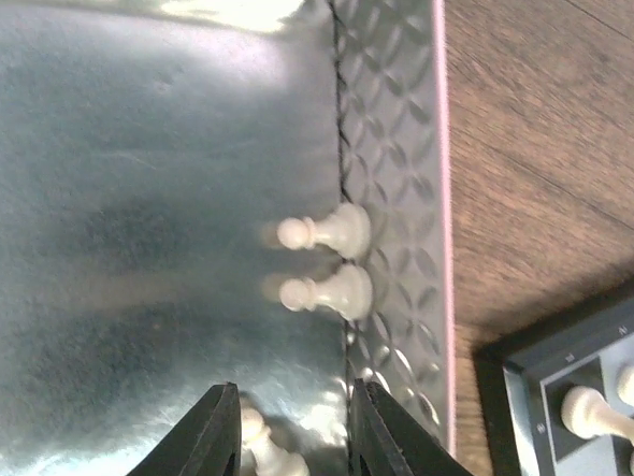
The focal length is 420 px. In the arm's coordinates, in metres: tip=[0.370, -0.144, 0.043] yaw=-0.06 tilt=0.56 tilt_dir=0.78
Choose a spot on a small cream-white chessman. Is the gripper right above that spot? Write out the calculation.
Small cream-white chessman: at (282, 471)
Going straight down, the gripper lands at: (257, 371)
Error right in the picture ≈ 0.002 m
Error up in the picture ≈ -0.024 m
Picture right, in the arm's axes = (cos(yaw), sin(yaw)) = (cos(-0.06), sin(-0.06)) = (0.998, -0.060)
Picture up, in the arm's axes = (-sin(yaw), cos(yaw)) = (0.060, 0.998)
Move = error right * picture right + error up * picture up = 0.002 * (0.998, -0.060) + (-0.024) * (0.060, 0.998) = (0.001, -0.024) m
Goal = tip + move = (0.370, -0.144) + (0.001, -0.024) = (0.371, -0.168) m
Distance to move = sqrt(0.001^2 + (-0.024)^2) = 0.024 m
Lined up (within 0.02 m)? 0.024 >= 0.02, so no
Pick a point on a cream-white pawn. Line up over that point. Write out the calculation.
Cream-white pawn: at (346, 293)
Going straight down, the gripper lands at: (257, 371)
Error right in the picture ≈ 0.022 m
Error up in the picture ≈ 0.022 m
Picture right, in the arm's axes = (cos(yaw), sin(yaw)) = (cos(-0.06), sin(-0.06)) = (0.998, -0.060)
Picture up, in the arm's axes = (-sin(yaw), cos(yaw)) = (0.060, 0.998)
Move = error right * picture right + error up * picture up = 0.022 * (0.998, -0.060) + 0.022 * (0.060, 0.998) = (0.023, 0.021) m
Goal = tip + move = (0.370, -0.144) + (0.023, 0.021) = (0.393, -0.123) m
Distance to move = sqrt(0.023^2 + 0.021^2) = 0.031 m
Lined up already (within 0.02 m)? 0.031 >= 0.02, so no
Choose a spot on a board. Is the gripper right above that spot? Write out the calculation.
Board: at (549, 469)
Going straight down, the gripper lands at: (257, 371)
Error right in the picture ≈ 0.107 m
Error up in the picture ≈ -0.047 m
Picture right, in the arm's axes = (cos(yaw), sin(yaw)) = (cos(-0.06), sin(-0.06)) = (0.998, -0.060)
Picture up, in the arm's axes = (-sin(yaw), cos(yaw)) = (0.060, 0.998)
Move = error right * picture right + error up * picture up = 0.107 * (0.998, -0.060) + (-0.047) * (0.060, 0.998) = (0.104, -0.053) m
Goal = tip + move = (0.370, -0.144) + (0.104, -0.053) = (0.474, -0.197) m
Distance to move = sqrt(0.104^2 + (-0.053)^2) = 0.117 m
Lined up (within 0.02 m)? 0.117 >= 0.02, so no
